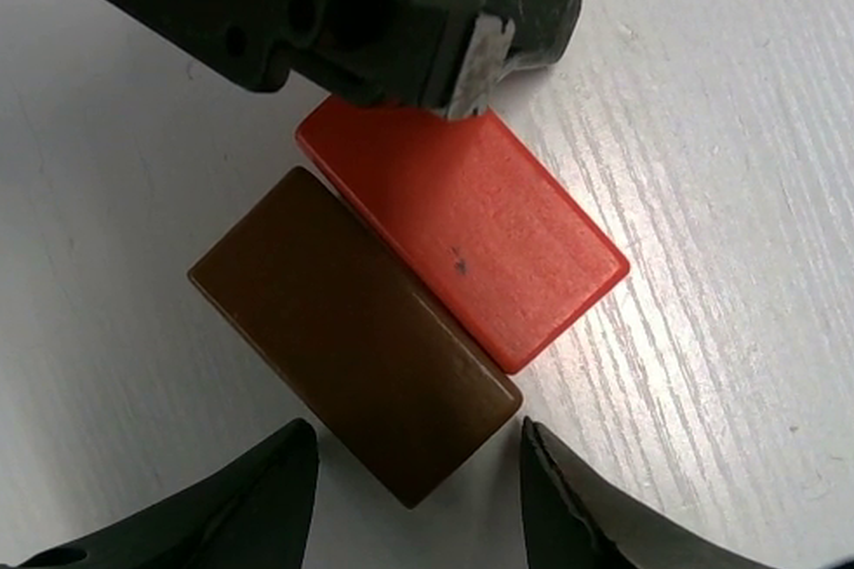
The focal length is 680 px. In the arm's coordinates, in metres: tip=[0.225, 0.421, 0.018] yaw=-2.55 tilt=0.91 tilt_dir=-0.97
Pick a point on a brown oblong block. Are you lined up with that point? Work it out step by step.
Brown oblong block: at (350, 329)
Where the gripper would land if lowered straight down: (417, 437)
Error right in the picture ≈ -0.011 m
Error up in the picture ≈ 0.022 m
Picture right, in the arm's axes = (cos(yaw), sin(yaw)) = (cos(-2.55), sin(-2.55)) = (-0.830, -0.558)
Picture up, in the arm's axes = (-sin(yaw), cos(yaw)) = (0.558, -0.830)
Move = error right * picture right + error up * picture up = -0.011 * (-0.830, -0.558) + 0.022 * (0.558, -0.830) = (0.021, -0.012) m
Goal = tip + move = (0.225, 0.421) + (0.021, -0.012) = (0.246, 0.409) m
Length of the move = sqrt(0.021^2 + (-0.012)^2) = 0.024 m
Lined up (within 0.02 m)? 0.024 >= 0.02, so no
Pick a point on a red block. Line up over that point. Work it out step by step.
Red block: at (463, 202)
Where the gripper would land if lowered straight down: (417, 437)
Error right in the picture ≈ 0.009 m
Error up in the picture ≈ 0.044 m
Picture right, in the arm's axes = (cos(yaw), sin(yaw)) = (cos(-2.55), sin(-2.55)) = (-0.830, -0.558)
Picture up, in the arm's axes = (-sin(yaw), cos(yaw)) = (0.558, -0.830)
Move = error right * picture right + error up * picture up = 0.009 * (-0.830, -0.558) + 0.044 * (0.558, -0.830) = (0.017, -0.042) m
Goal = tip + move = (0.225, 0.421) + (0.017, -0.042) = (0.242, 0.379) m
Length of the move = sqrt(0.017^2 + (-0.042)^2) = 0.045 m
Lined up before moving (within 0.02 m)? 0.045 >= 0.02, so no
